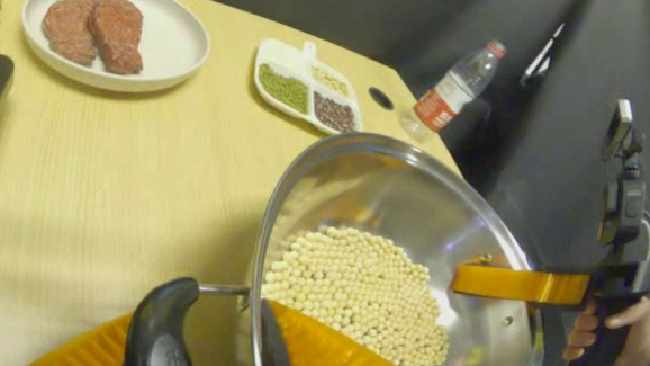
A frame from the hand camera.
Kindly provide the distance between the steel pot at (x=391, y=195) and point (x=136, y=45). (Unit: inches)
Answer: 11.5 in
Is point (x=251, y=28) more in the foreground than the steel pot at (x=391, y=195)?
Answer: no
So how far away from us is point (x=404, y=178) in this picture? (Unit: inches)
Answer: 10.7 in
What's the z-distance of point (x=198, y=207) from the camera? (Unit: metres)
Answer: 0.275 m
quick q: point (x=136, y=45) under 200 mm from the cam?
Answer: no
